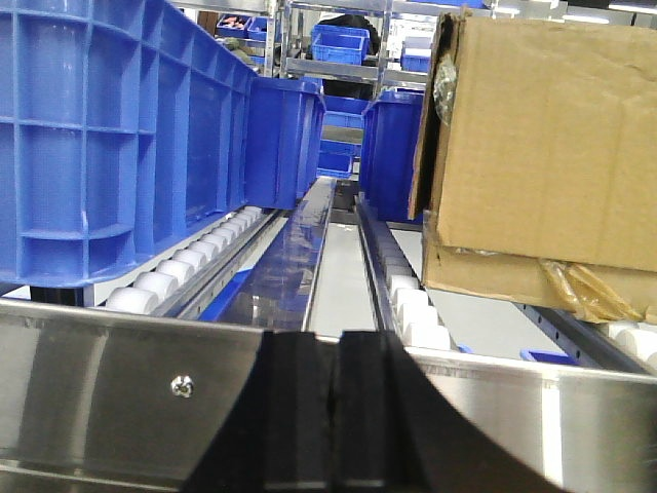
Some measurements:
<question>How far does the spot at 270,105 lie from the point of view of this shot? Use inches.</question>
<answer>About 25.6 inches.</answer>
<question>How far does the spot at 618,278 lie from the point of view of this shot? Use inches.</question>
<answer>About 13.8 inches.</answer>
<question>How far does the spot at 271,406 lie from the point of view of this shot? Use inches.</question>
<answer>About 3.4 inches.</answer>
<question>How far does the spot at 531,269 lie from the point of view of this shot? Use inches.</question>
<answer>About 14.2 inches.</answer>
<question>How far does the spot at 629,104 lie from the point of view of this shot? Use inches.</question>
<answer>About 12.9 inches.</answer>
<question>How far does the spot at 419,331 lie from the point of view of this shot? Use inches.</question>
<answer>About 10.2 inches.</answer>
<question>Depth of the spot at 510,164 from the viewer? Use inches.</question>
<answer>About 13.4 inches.</answer>
